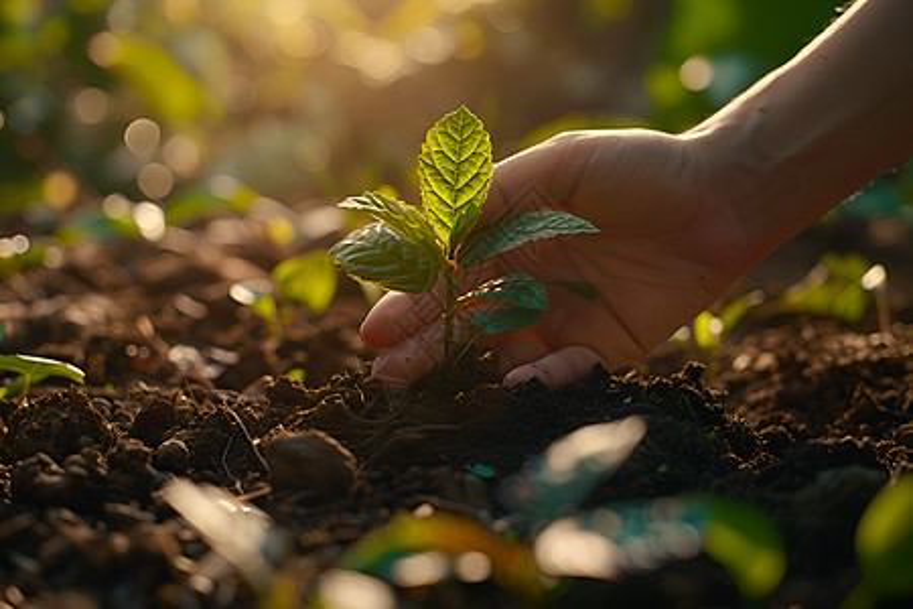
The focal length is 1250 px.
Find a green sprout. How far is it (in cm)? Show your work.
Position in the image: (453, 236)
Edge pixels: (370, 191), (540, 313)
Size in the image = sqrt((540 - 370)**2 + (313 - 191)**2) = 209 px
True size ~ 8.6 cm
Distance from the camera = focal length * true size / size in the image = 1250 * 8.6 / 209 = 51.4 cm
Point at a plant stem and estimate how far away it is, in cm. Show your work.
Position in the image: (449, 313)
Edge pixels: (449, 266), (449, 360)
Size in the image = 360 - 266 = 94 px
True size ~ 3.9 cm
Distance from the camera = focal length * true size / size in the image = 1250 * 3.9 / 94 = 51.9 cm
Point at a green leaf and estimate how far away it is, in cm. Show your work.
Position in the image: (447, 545)
Edge pixels: (362, 538), (534, 563)
Size in the image = sqrt((534 - 362)**2 + (563 - 538)**2) = 174 px
True size ~ 5.5 cm
Distance from the camera = focal length * true size / size in the image = 1250 * 5.5 / 174 = 39.5 cm
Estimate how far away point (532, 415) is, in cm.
50.3
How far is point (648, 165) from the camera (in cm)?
58.0
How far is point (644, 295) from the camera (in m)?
0.634
